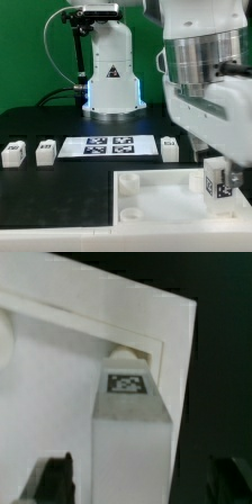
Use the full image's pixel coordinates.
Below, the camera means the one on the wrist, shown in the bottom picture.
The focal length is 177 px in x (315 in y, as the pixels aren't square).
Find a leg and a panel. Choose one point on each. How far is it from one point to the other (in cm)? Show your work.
Leg: at (130, 421), depth ≈ 6.7 cm
Panel: at (45, 398), depth ≈ 16.3 cm
Gap in the image plane ≈ 7.6 cm
Depth gap = 16.3 − 6.7 = 9.6 cm
Distance = √(gap in the image plane² + depth gap²) = √(7.6² + 9.6²) = 12.2 cm
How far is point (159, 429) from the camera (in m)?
0.07
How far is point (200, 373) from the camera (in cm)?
16.3
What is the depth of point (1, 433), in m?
0.17
